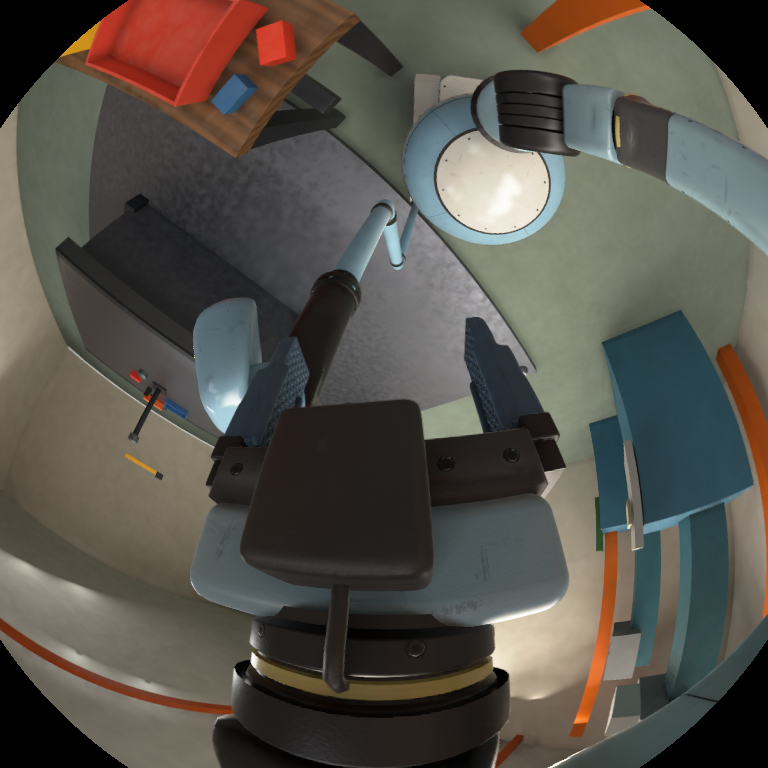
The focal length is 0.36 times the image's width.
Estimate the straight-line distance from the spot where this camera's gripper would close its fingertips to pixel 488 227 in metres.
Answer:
0.697

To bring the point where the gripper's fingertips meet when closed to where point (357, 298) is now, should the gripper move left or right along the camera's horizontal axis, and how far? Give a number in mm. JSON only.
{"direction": "left", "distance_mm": 24}

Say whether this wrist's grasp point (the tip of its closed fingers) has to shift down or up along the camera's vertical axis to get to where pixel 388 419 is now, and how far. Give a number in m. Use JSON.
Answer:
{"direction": "down", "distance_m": 0.028}

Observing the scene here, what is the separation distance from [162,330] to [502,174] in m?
1.634

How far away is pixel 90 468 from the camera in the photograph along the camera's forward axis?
13.061 feet

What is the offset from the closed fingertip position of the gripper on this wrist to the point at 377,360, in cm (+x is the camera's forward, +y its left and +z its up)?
(212.7, 5.2, 17.2)

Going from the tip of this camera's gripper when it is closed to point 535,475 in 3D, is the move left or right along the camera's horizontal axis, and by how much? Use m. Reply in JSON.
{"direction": "right", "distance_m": 0.039}

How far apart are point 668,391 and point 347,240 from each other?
2216 mm

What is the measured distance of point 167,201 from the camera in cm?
121.5

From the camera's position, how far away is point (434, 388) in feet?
8.052

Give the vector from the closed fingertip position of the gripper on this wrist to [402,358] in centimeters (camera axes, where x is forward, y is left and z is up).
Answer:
(204.8, -14.9, 18.2)

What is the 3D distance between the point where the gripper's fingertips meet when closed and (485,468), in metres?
0.105

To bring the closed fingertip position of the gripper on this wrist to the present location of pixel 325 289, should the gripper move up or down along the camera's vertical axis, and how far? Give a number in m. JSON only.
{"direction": "up", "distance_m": 0.065}

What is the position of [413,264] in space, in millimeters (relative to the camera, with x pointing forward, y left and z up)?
(1502, -171, 692)

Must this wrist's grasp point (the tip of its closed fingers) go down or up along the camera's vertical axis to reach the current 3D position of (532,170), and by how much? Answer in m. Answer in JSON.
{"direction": "up", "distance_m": 0.501}

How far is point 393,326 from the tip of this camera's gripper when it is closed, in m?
1.826

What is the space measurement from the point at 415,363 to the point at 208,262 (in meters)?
1.762

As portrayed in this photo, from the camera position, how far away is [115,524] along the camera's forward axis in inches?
158.41

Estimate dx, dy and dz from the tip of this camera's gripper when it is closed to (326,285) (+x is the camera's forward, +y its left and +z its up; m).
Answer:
(0.088, 0.052, 0.071)

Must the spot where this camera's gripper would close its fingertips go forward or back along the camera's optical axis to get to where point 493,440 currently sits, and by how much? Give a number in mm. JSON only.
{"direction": "back", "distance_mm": 86}
